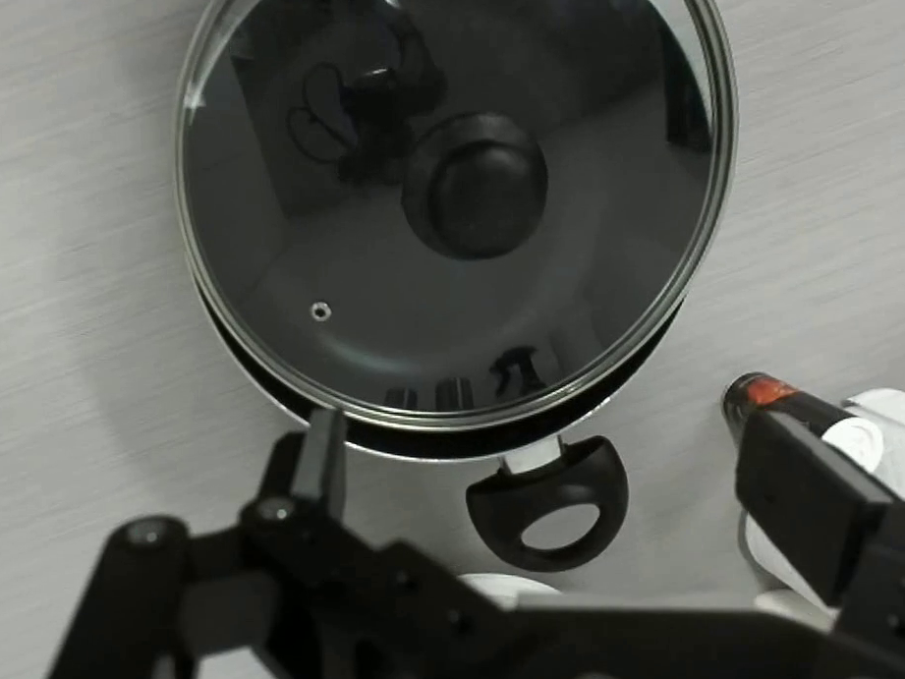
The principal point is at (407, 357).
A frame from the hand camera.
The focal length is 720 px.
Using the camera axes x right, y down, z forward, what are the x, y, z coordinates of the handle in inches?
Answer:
(2.2, 3.0, 15.2)
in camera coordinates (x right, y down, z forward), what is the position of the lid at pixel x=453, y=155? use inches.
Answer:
(0.7, -3.1, 11.0)
